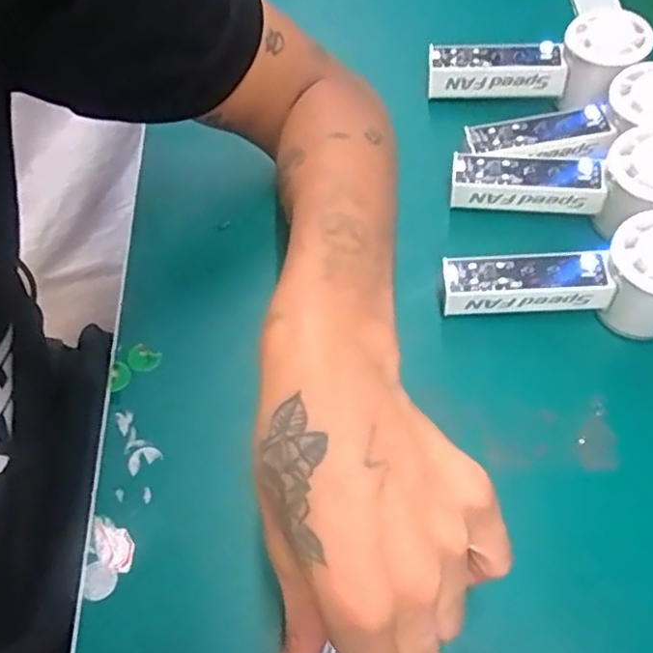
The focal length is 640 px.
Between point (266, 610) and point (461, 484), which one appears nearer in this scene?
point (461, 484)

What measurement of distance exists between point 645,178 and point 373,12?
0.330 meters

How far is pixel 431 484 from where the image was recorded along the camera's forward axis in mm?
234

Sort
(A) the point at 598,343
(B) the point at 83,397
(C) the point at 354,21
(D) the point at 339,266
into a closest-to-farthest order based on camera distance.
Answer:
1. (D) the point at 339,266
2. (A) the point at 598,343
3. (B) the point at 83,397
4. (C) the point at 354,21

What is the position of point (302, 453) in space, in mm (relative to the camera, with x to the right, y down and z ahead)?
(-8, 45, 229)

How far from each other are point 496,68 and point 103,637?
1.436 feet

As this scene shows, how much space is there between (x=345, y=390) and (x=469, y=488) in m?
0.061

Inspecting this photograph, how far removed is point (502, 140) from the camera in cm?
43.5

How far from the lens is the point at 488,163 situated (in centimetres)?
42.0

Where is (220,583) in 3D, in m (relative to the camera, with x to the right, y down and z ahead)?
(-0.054, 0.131, 0.325)

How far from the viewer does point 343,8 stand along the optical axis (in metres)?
0.605

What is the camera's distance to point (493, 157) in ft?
1.389

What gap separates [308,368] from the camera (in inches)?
9.34

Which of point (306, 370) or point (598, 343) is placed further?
point (598, 343)

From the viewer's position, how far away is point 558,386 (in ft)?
1.252

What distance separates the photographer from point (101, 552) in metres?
0.329

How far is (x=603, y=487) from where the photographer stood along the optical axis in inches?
13.78

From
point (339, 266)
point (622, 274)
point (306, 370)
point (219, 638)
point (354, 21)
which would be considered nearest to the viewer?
point (306, 370)

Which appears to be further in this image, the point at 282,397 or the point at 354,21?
the point at 354,21

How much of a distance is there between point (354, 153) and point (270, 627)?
0.241m

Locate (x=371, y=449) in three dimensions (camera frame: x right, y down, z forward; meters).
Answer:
(0.016, 0.044, 0.229)

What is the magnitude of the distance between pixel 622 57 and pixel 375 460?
1.172ft
